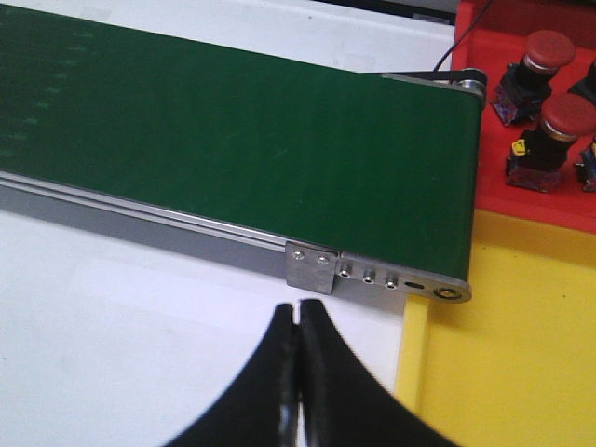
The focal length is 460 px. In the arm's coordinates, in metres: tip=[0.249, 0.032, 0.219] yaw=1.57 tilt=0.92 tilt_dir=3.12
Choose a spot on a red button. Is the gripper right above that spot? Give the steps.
Red button: at (549, 48)
Where the gripper would land: (299, 439)
Gap right in the picture ≈ 0.196 m
Gap up in the picture ≈ 0.260 m
Picture right, in the arm's axes = (cos(yaw), sin(yaw)) = (cos(1.57), sin(1.57)) = (0.001, 1.000)
Picture up, in the arm's axes = (-sin(yaw), cos(yaw)) = (-1.000, 0.001)
Move = gap right × picture right + gap up × picture up = 0.196 × (0.001, 1.000) + 0.260 × (-1.000, 0.001) = (-0.260, 0.196) m
Goal = tip + move = (0.249, 0.032) + (-0.260, 0.196) = (-0.011, 0.228) m
Distance to move = √((-0.260)² + 0.196²) = 0.326 m
Lined up (within 0.02 m)? 0.326 ≥ 0.02, so no
